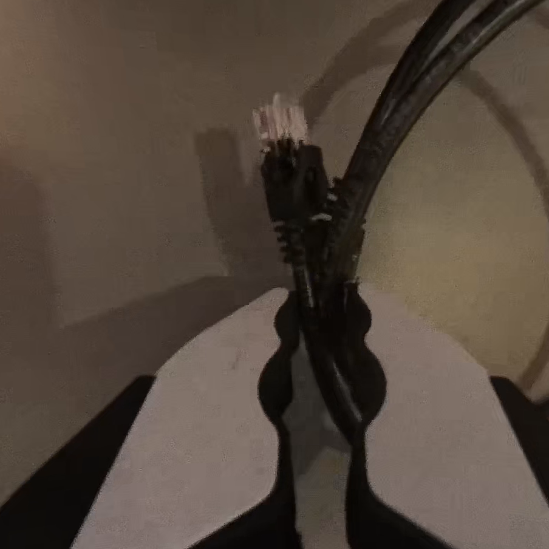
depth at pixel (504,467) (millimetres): 70
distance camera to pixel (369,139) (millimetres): 116
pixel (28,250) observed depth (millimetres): 166
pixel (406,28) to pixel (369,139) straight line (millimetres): 80
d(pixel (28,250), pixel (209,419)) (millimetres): 111
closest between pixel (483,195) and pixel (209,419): pixel (209,419)
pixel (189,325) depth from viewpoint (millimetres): 169
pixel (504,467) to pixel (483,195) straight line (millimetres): 127
